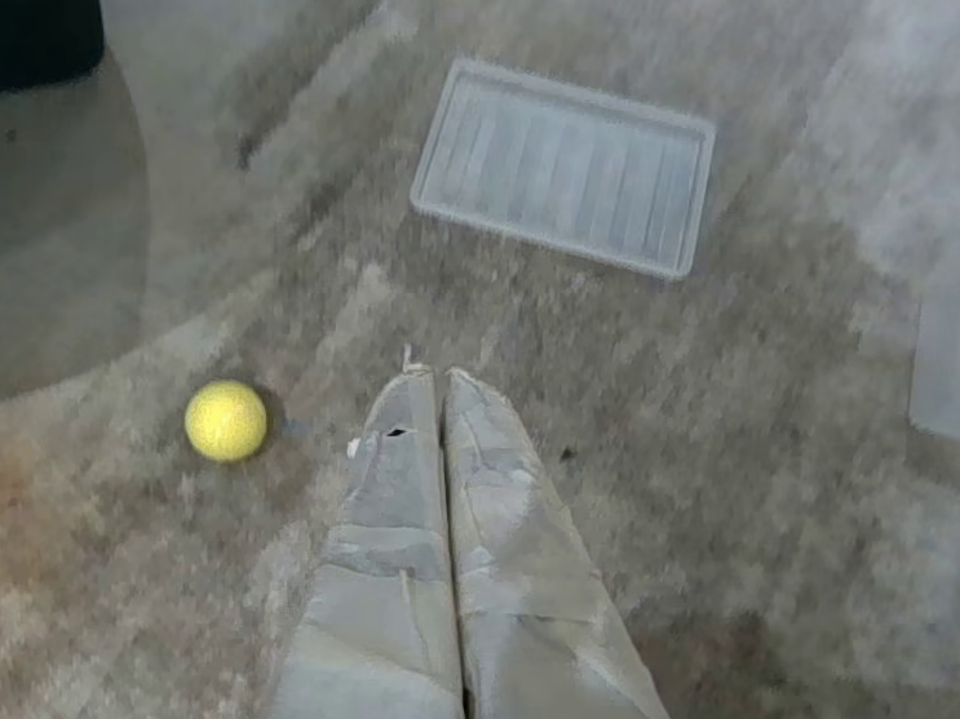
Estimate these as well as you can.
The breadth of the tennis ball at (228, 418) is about 2.6 inches.
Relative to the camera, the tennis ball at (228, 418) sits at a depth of 26.6 inches.
